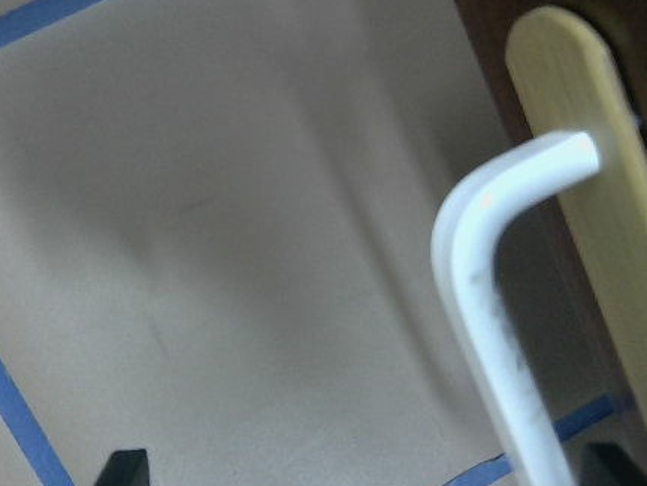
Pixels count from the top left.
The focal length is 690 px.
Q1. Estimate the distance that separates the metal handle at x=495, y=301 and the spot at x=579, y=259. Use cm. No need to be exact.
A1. Around 5cm

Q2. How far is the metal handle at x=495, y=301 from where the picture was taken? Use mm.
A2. Around 122mm

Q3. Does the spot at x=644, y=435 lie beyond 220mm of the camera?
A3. Nope

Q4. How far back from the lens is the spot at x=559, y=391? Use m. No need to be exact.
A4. Around 0.30m

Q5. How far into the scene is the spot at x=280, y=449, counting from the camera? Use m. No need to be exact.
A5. Around 0.28m

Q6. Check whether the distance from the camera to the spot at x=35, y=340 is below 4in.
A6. Nope

